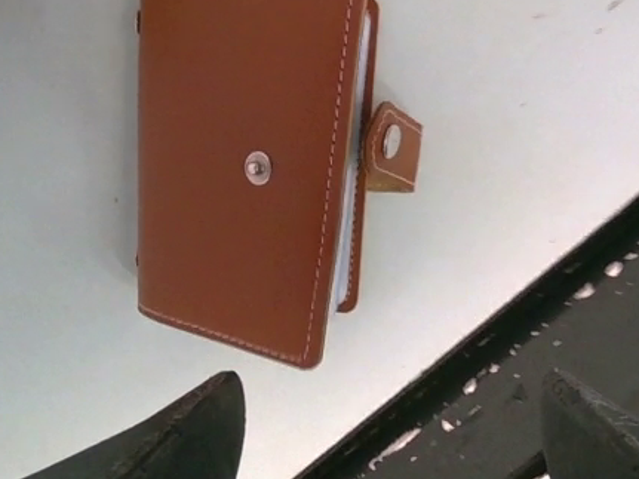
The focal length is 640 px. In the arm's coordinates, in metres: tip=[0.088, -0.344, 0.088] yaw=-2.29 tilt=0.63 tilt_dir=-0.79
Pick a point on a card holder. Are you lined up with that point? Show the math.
Card holder: pixel (270, 147)
Spot straight below the gripper: (380, 302)
Gap right in the image: about -0.030 m
Gap up in the image: about 0.054 m
Image right, in the arm's axes = (cos(yaw), sin(yaw)) = (cos(-2.29), sin(-2.29)) = (-0.659, -0.752)
Image up, in the arm's axes = (-sin(yaw), cos(yaw)) = (0.752, -0.659)
Move = gap right * image right + gap up * image up = -0.030 * (-0.659, -0.752) + 0.054 * (0.752, -0.659) = (0.060, -0.013) m
Target = tip + move = (0.088, -0.344) + (0.060, -0.013) = (0.148, -0.357) m
Length of the move = sqrt(0.060^2 + (-0.013)^2) = 0.061 m
Lined up (within 0.02 m)? 0.061 >= 0.02, so no
